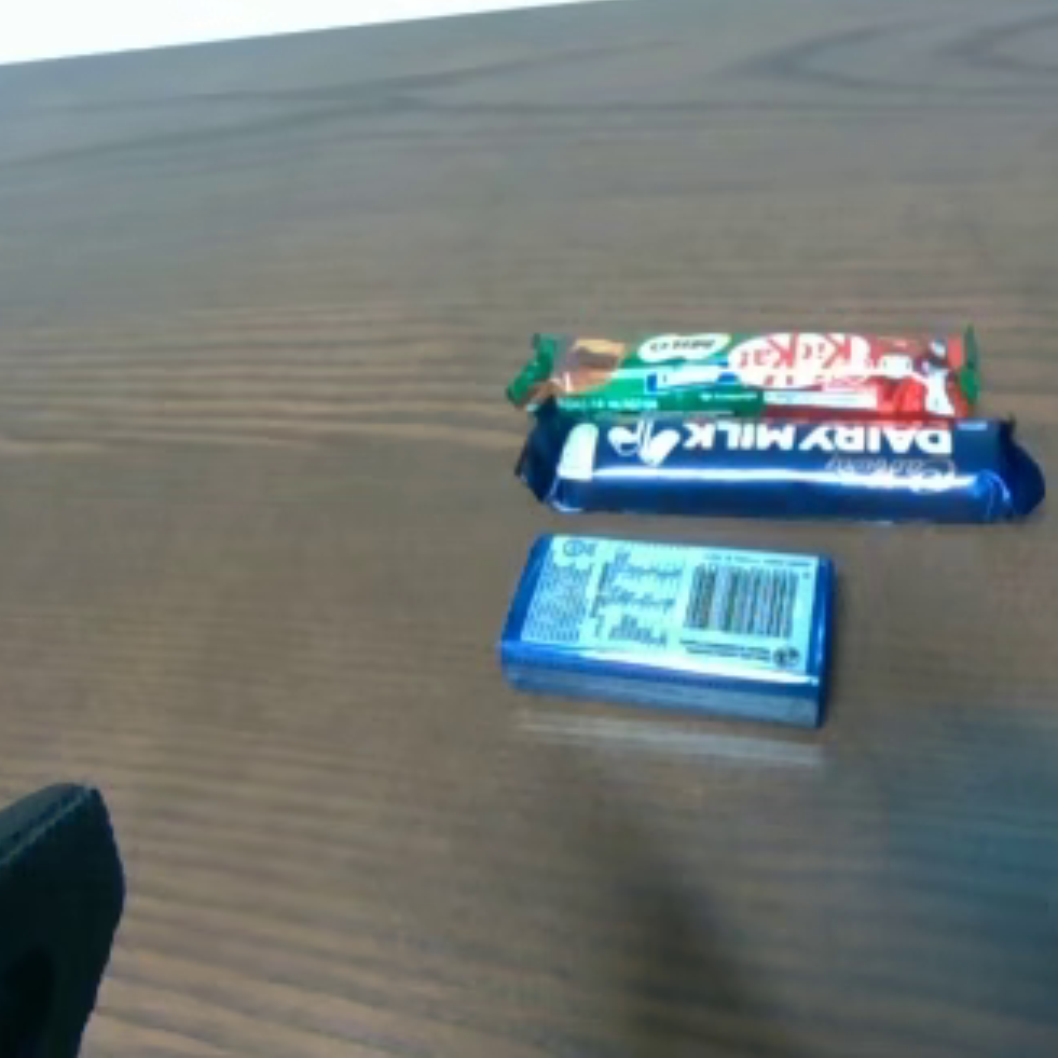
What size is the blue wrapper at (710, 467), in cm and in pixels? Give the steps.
Physical size ≈ 14.1 cm
Opposite edges: (519, 465), (1040, 473)
Size in pixels = √((1040 - 519)² + (473 - 465)²) = 521 px
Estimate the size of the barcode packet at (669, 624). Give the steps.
Physical size ≈ 7.5 cm
Opposite edges: (514, 605), (825, 643)
Size in pixels = √((825 - 514)² + (643 - 605)²) = 313 px
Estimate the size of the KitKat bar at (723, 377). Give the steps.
Physical size ≈ 13.8 cm
Opposite edges: (515, 379), (975, 375)
Size in pixels = √((975 - 515)² + (379 - 375)²) = 460 px
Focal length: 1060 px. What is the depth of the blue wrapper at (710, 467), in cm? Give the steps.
Distance = focal length × physical size / size in pixels = 1060 × 14.1 / 521 = 28.7 cm
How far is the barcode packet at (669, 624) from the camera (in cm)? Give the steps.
Distance = focal length × physical size / size in pixels = 1060 × 7.5 / 313 = 25.4 cm
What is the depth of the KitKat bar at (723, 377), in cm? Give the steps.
Distance = focal length × physical size / size in pixels = 1060 × 13.8 / 460 = 31.8 cm
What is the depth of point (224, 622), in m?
0.301
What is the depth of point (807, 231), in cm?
39.2
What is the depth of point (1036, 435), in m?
0.303
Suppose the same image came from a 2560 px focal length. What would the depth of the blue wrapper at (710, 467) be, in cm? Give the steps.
Distance = focal length × physical size / size in pixels = 2560 × 14.1 / 521 = 69.3 cm
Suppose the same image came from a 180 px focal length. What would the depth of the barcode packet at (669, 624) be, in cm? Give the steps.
Distance = focal length × physical size / size in pixels = 180 × 7.5 / 313 = 4.3 cm
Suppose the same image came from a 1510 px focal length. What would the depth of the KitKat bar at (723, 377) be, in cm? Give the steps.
Distance = focal length × physical size / size in pixels = 1510 × 13.8 / 460 = 45.3 cm
